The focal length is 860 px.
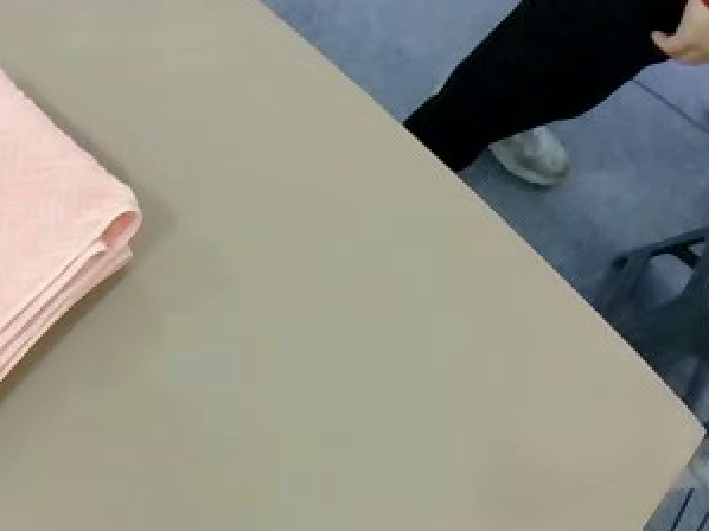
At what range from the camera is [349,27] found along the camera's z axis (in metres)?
1.81

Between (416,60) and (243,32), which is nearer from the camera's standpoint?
(243,32)

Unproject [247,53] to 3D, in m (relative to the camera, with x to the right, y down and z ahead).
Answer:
(-0.092, -0.189, 0.744)

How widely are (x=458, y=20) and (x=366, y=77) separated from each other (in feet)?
0.93

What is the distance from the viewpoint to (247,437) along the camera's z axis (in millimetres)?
647

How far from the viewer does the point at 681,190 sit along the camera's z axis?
6.358 feet

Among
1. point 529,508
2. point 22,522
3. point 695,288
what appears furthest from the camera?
point 695,288

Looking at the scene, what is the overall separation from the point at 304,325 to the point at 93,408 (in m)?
0.18

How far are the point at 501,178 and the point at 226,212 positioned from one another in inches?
47.78

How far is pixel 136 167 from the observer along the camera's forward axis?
0.69 metres

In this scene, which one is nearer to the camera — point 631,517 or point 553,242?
point 631,517

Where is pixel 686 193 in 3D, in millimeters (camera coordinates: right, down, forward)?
(785, -183, 1938)

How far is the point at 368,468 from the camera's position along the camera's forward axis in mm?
661

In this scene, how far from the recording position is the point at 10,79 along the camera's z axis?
68.8 centimetres

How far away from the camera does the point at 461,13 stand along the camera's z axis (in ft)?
6.20

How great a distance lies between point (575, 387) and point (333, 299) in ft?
0.73

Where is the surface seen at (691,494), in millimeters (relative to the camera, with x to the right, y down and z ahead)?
(731, 471, 1707)

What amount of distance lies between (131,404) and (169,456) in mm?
50

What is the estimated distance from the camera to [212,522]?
24.46 inches

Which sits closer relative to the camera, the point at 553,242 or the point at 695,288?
the point at 695,288

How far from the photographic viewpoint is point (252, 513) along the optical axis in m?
0.63

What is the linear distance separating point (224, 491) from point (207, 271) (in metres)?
0.17

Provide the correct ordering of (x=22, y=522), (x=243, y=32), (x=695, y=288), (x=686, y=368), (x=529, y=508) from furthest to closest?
1. (x=686, y=368)
2. (x=695, y=288)
3. (x=243, y=32)
4. (x=529, y=508)
5. (x=22, y=522)
